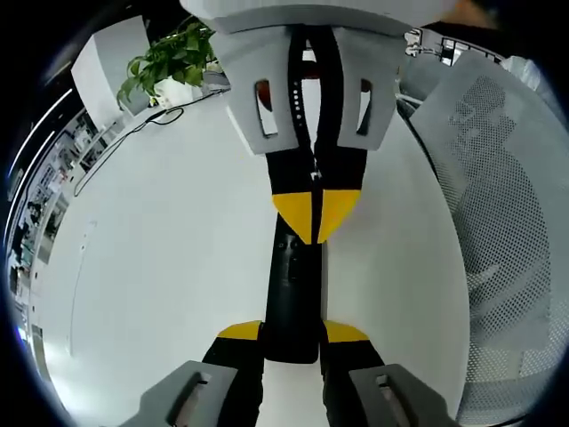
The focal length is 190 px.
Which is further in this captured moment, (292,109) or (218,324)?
(218,324)

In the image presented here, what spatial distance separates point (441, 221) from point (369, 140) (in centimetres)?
13.8

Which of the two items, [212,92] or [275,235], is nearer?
[275,235]

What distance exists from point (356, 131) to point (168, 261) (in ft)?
0.669

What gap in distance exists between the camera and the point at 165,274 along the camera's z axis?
158 mm

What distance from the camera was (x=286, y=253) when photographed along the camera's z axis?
147mm

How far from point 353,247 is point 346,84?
12.4 cm

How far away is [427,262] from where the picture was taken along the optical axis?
13.8 cm

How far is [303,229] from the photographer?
13.4 centimetres

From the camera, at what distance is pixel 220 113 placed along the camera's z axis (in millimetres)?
329

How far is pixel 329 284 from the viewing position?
14.2cm

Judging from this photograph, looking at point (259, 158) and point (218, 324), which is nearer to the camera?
point (218, 324)

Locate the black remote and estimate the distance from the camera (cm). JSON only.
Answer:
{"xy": [293, 284], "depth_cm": 13.5}

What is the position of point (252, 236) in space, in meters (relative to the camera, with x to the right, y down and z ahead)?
(-0.040, 0.007, 0.171)

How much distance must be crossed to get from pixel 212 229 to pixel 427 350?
231 millimetres

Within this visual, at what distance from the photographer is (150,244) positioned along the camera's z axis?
0.178 meters

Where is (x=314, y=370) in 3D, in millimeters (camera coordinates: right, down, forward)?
(14, 105, 109)

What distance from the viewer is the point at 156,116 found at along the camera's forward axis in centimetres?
42.5
